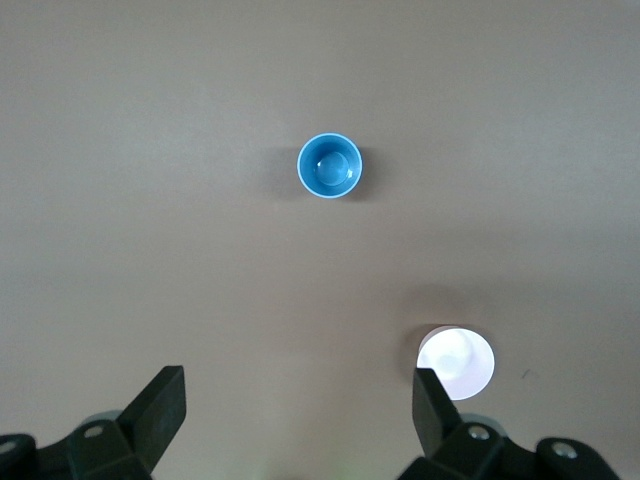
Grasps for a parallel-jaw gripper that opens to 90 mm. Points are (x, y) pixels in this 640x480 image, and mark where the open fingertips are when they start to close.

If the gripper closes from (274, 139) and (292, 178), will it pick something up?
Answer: No

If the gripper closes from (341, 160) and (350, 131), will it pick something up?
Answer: Yes

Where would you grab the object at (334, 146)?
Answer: [[302, 189], [329, 129]]

